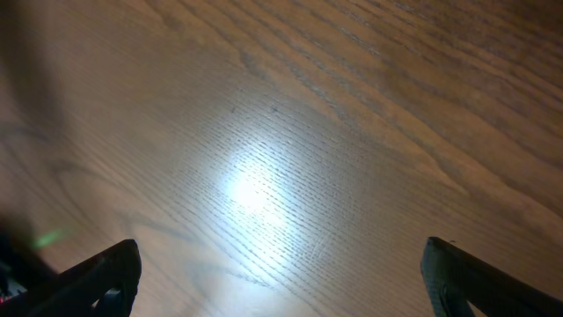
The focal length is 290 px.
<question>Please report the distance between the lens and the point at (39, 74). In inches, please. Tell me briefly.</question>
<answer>12.3 inches from the camera.</answer>
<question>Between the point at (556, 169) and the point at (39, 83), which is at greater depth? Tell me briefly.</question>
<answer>The point at (39, 83).</answer>
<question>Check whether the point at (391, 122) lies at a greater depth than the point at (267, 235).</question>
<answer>No</answer>
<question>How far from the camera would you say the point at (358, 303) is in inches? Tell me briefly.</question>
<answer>10.5 inches from the camera.</answer>
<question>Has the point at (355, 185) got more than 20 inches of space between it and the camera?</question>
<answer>No</answer>
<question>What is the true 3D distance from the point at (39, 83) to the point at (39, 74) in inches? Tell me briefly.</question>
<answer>0.4 inches or so.</answer>
